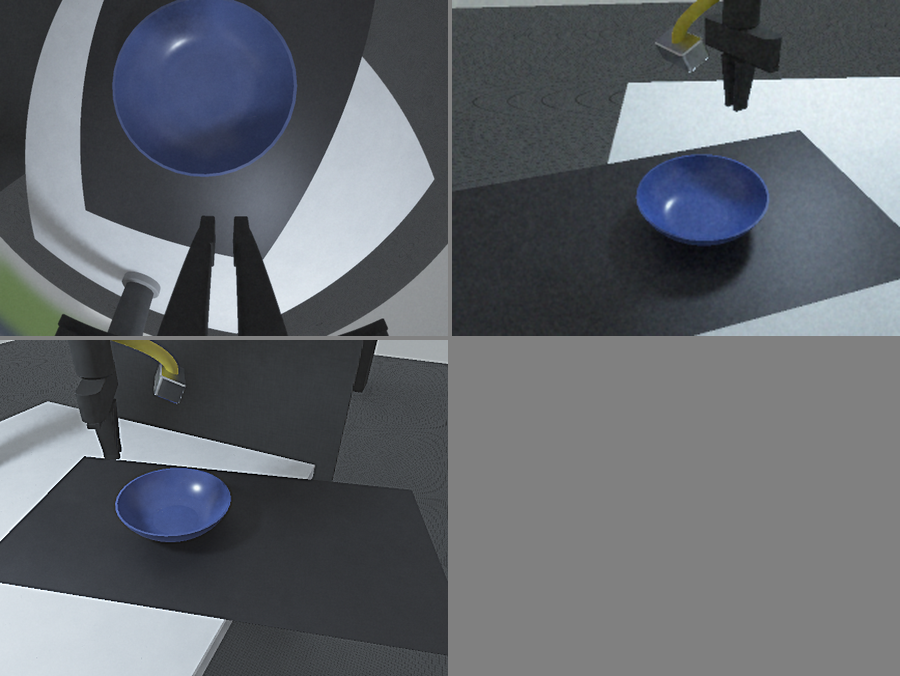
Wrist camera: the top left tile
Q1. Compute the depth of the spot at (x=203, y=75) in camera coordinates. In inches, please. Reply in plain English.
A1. The estimated depth of the spot at (x=203, y=75) from the camera is 7.5 inches.

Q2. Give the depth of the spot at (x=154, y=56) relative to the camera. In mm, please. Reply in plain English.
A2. The spot at (x=154, y=56) appears at a camera distance of 171 millimetres.

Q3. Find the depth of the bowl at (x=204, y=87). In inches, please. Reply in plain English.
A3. The bowl at (x=204, y=87) appears at a camera distance of 7.7 inches.

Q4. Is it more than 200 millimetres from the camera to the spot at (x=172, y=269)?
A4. yes

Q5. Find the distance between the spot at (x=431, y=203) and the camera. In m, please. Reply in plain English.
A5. The spot at (x=431, y=203) sits 1.249 metres from the camera.

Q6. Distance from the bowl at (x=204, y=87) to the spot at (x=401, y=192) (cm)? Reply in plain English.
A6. The actual distance between the spot at (x=401, y=192) and the bowl at (x=204, y=87) is close to 37.0 centimetres.

